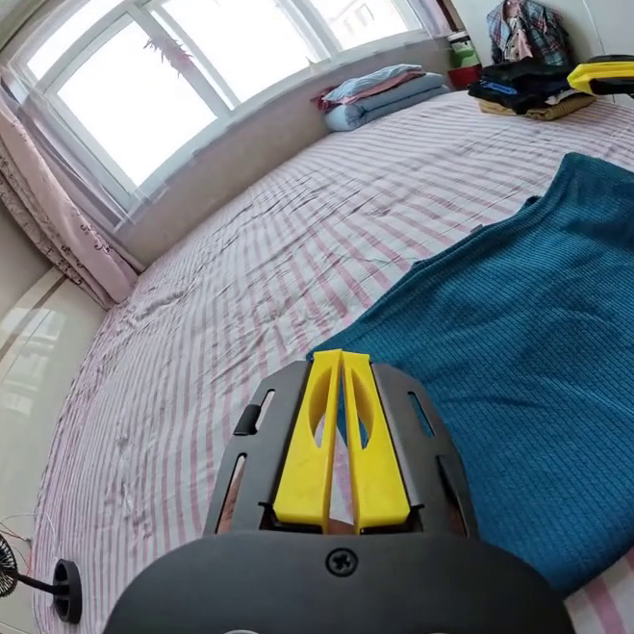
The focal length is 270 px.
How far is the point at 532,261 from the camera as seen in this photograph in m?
0.252

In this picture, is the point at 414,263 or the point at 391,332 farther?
the point at 414,263

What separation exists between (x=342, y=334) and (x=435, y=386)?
0.141 m

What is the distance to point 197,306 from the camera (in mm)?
757

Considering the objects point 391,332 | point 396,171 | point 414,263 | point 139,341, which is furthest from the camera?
point 139,341

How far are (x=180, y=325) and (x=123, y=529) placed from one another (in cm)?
54.7

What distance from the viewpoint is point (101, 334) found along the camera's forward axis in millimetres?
1366

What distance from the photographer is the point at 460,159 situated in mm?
548

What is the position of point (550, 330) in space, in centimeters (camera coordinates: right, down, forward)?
(22.6, 0.5, 20.1)

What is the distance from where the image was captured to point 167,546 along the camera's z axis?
27.1 cm

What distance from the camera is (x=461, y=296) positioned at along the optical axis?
28.3 centimetres

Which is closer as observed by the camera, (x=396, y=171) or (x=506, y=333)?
(x=506, y=333)

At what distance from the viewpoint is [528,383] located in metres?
0.191

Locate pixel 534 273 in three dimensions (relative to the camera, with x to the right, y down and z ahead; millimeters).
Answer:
(236, -56, 236)

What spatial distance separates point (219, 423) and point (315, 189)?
2.539ft

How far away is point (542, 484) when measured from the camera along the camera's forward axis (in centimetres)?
13.2

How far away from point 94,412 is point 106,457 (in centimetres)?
33.3

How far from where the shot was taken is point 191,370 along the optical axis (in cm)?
54.1

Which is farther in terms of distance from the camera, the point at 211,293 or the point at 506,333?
the point at 211,293

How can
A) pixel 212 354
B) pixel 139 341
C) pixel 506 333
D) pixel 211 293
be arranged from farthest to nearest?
pixel 139 341 > pixel 211 293 > pixel 212 354 > pixel 506 333

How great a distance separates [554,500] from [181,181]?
2194 mm

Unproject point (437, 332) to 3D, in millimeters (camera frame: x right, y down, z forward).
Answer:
(131, 14, 278)

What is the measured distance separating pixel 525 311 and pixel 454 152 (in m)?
0.576
